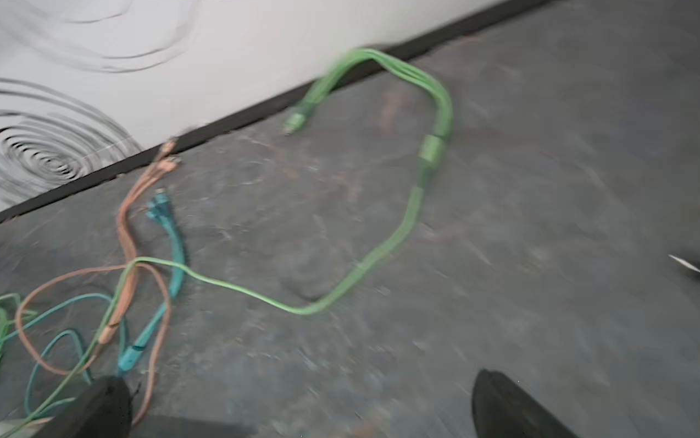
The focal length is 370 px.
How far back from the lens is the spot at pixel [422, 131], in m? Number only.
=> 0.319
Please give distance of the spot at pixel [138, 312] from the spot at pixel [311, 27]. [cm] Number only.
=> 32.7
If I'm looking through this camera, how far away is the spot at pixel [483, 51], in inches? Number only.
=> 12.6
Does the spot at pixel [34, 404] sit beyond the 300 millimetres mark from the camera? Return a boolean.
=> true
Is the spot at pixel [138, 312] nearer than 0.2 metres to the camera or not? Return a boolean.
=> false
